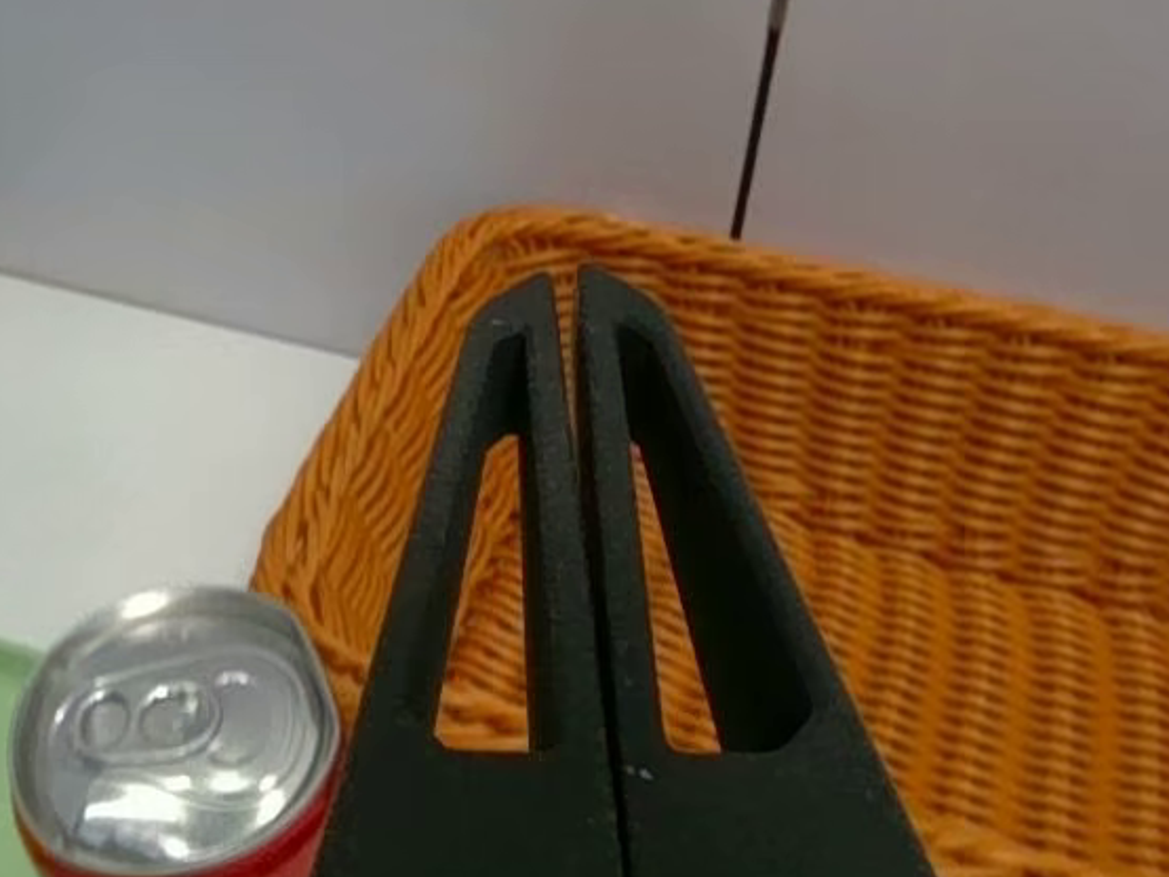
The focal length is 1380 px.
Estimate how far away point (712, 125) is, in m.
0.400
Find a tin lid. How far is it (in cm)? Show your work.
Pixel: (177, 728)
Endpoints: (174, 589), (174, 873)
Size in pixels = 873 - 589 = 284 px
True size ~ 4.9 cm
Depth = focal length * true size / size in pixels = 1380 * 4.9 / 284 = 23.8 cm
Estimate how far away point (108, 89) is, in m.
0.469
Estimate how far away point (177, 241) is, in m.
0.505
